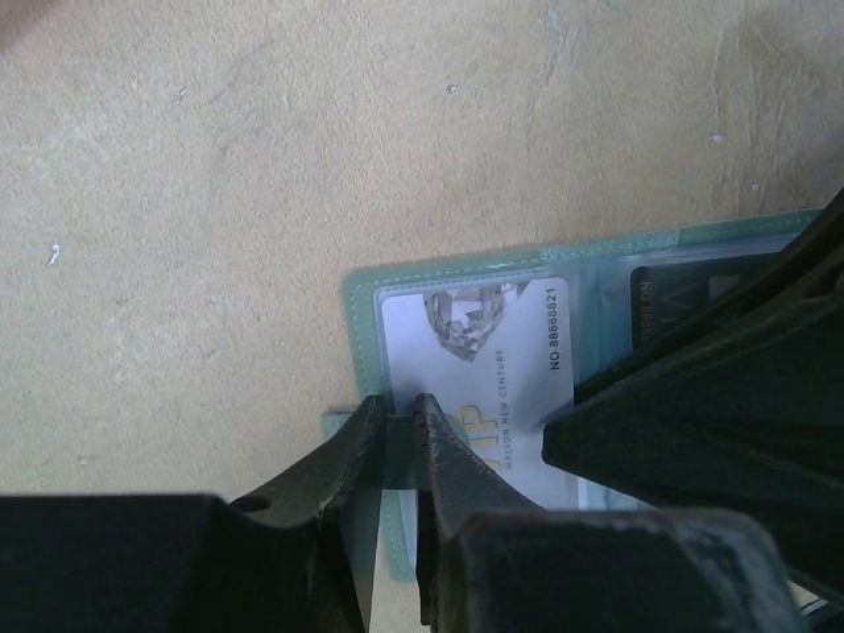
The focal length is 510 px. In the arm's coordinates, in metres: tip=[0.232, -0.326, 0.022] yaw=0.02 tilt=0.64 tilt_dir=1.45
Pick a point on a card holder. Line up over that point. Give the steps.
Card holder: pixel (687, 264)
Spot straight below the gripper: (398, 399)
Offset right in the picture ≈ 0.084 m
Offset up in the picture ≈ 0.041 m
Picture right, in the arm's axes = (cos(yaw), sin(yaw)) = (cos(0.02), sin(0.02)) = (1.000, 0.020)
Picture up, in the arm's axes = (-sin(yaw), cos(yaw)) = (-0.020, 1.000)
Move = offset right × picture right + offset up × picture up = 0.084 × (1.000, 0.020) + 0.041 × (-0.020, 1.000) = (0.083, 0.043) m
New position = tip + move = (0.232, -0.326) + (0.083, 0.043) = (0.315, -0.283) m
Distance to move = √(0.083² + 0.043²) = 0.093 m
Lined up before the move (within 0.02 m)? 0.093 ≥ 0.02, so no
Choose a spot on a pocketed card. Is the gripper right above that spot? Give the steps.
Pocketed card: pixel (669, 290)
Spot straight below the gripper: (398, 399)
Offset right in the picture ≈ 0.079 m
Offset up in the picture ≈ 0.033 m
Picture right, in the arm's axes = (cos(yaw), sin(yaw)) = (cos(0.02), sin(0.02)) = (1.000, 0.020)
Picture up, in the arm's axes = (-sin(yaw), cos(yaw)) = (-0.020, 1.000)
Move = offset right × picture right + offset up × picture up = 0.079 × (1.000, 0.020) + 0.033 × (-0.020, 1.000) = (0.078, 0.035) m
New position = tip + move = (0.232, -0.326) + (0.078, 0.035) = (0.310, -0.291) m
Distance to move = √(0.078² + 0.035²) = 0.085 m
Lined up (within 0.02 m)? 0.085 ≥ 0.02, so no
